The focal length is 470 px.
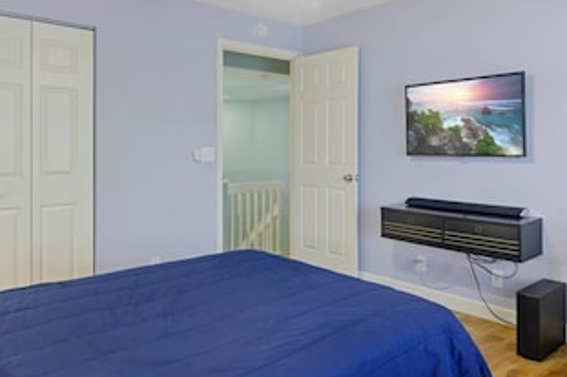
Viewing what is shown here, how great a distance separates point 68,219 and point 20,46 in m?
1.19

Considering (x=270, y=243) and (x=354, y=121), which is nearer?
(x=354, y=121)

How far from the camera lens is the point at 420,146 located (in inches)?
142

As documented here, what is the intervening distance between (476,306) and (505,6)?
218 cm

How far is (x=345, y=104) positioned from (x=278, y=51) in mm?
885

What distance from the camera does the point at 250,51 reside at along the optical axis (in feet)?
14.2

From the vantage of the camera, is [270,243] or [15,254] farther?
[270,243]

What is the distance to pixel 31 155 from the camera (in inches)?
131

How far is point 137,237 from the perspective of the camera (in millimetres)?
3766

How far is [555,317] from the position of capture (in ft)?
9.12

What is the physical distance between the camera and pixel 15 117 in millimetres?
3250

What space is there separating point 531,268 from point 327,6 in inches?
105

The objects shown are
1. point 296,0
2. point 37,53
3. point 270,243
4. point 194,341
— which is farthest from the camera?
point 270,243

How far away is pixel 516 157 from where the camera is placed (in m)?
3.09

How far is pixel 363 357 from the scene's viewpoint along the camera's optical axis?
152 centimetres

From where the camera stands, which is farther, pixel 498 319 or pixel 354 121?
pixel 354 121

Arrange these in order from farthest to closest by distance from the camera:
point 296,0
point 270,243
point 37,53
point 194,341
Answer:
point 270,243 > point 296,0 > point 37,53 > point 194,341

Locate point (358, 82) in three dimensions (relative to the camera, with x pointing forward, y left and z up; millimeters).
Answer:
(4061, -680, 941)

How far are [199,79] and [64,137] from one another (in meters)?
1.13

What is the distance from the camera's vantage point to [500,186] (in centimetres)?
322

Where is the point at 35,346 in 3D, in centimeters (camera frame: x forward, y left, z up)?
(164, 78, -50)

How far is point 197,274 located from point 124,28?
2171 mm

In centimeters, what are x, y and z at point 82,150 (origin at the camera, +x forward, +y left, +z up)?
(349, 138, 29)
